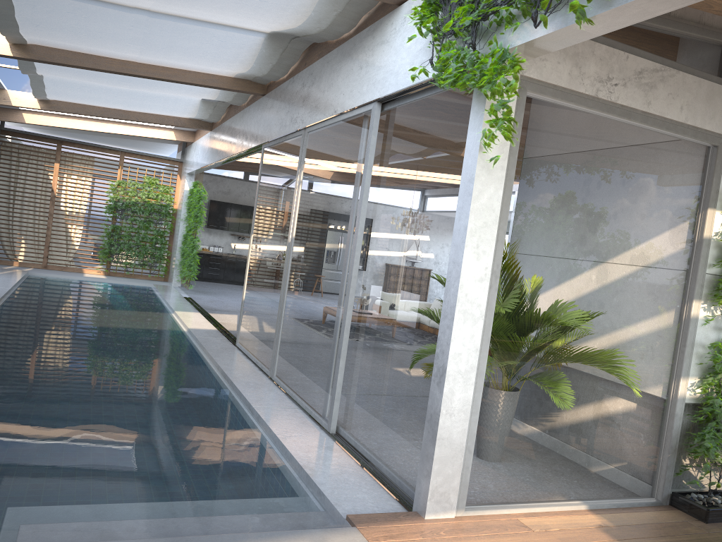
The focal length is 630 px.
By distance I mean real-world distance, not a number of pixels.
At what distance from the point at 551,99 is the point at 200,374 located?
15.5ft

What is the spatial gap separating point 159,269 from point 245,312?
27.6ft

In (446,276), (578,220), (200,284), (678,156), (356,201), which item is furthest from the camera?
(200,284)

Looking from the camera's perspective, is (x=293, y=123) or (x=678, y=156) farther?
(x=293, y=123)

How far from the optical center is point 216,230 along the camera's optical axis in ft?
59.3

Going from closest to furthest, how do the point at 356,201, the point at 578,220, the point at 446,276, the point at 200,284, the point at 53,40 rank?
the point at 446,276, the point at 578,220, the point at 356,201, the point at 53,40, the point at 200,284

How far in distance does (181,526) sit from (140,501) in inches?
14.8

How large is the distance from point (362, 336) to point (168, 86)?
19.3 feet

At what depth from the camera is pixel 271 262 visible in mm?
7365

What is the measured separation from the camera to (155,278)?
15.9 meters

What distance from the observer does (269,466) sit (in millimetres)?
4391

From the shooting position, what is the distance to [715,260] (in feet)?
14.7

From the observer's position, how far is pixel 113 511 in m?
3.41

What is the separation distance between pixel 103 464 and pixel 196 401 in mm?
1750

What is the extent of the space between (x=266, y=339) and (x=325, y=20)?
351 centimetres

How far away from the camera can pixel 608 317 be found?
4.16m

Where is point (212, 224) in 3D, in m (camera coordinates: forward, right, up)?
(17.68, -4.20, 1.33)

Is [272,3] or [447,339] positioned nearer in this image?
[447,339]

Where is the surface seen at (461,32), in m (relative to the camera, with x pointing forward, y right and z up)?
(3.57, 0.57, 1.36)

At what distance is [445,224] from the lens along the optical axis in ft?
13.1

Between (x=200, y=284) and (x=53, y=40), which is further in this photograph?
(x=200, y=284)

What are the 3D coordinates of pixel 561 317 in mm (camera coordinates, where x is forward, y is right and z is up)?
(4003, 1284, -300)

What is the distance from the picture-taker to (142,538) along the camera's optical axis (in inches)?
125
